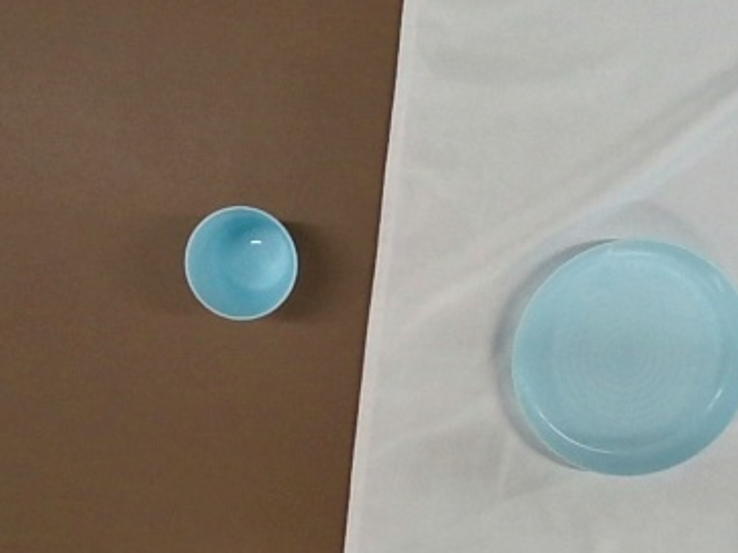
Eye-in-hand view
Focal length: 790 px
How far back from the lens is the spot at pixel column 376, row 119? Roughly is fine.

Approx. 0.61 m

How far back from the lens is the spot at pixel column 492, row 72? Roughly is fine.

Approx. 0.61 m

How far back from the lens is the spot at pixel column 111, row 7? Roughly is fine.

Approx. 0.60 m

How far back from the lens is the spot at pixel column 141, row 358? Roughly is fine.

Approx. 0.62 m

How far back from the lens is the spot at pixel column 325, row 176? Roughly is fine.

Approx. 0.61 m

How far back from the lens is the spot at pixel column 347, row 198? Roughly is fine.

Approx. 0.61 m

